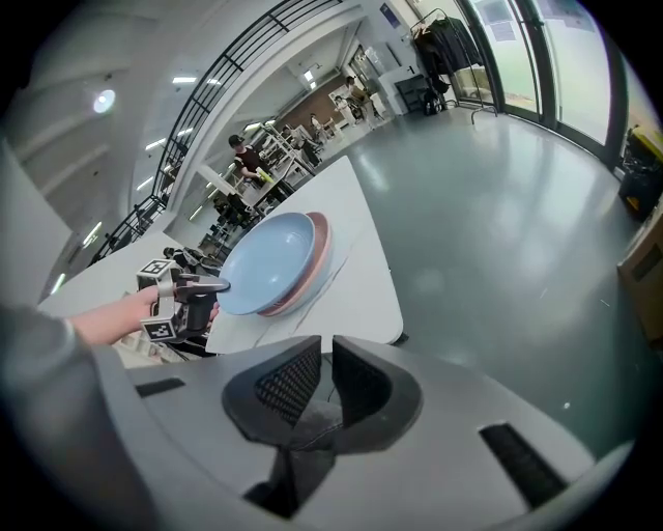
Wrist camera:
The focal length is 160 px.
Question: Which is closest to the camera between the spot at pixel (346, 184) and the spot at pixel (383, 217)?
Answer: spot at pixel (346, 184)

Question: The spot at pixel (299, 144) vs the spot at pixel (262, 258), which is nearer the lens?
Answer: spot at pixel (262, 258)

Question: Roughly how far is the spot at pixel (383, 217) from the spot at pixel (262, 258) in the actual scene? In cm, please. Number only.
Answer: 132.3

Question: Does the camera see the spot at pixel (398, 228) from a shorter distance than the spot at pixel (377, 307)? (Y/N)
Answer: N

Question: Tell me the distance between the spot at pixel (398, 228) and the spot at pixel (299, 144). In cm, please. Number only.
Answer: 444.3

